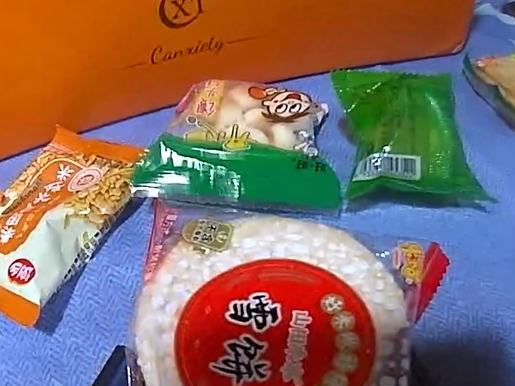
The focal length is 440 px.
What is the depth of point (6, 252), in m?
0.136
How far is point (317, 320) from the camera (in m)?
0.109
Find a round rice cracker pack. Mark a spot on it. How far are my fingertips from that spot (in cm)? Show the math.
Where the fingertips would meet: pixel (261, 358), depth ≈ 13.1 cm
Round rice cracker pack: pixel (274, 345), depth ≈ 10.6 cm
Forward = object depth - fingertip depth = 10.6 - 13.1 = -2.5 cm
Right of the fingertips ≈ 0.3 cm
Down from the fingertips ≈ -1.0 cm
Distance = sqrt(forward^2 + right^2 + down^2) = sqrt((-2.5)^2 + 0.3^2 + (-1.0)^2) = 2.7 cm
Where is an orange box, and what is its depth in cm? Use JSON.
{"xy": [75, 3], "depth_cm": 14.3}
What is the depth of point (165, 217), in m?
0.136
